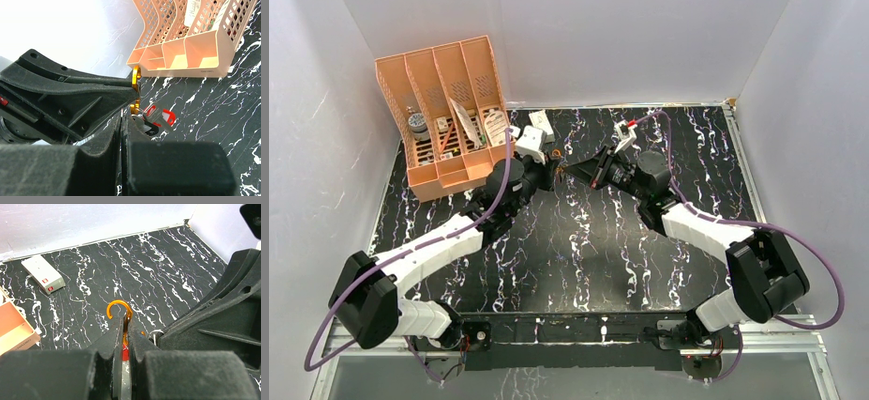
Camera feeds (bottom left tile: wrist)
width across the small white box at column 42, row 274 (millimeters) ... 57
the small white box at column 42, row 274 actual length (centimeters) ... 12.0
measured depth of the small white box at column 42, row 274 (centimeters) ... 41.3
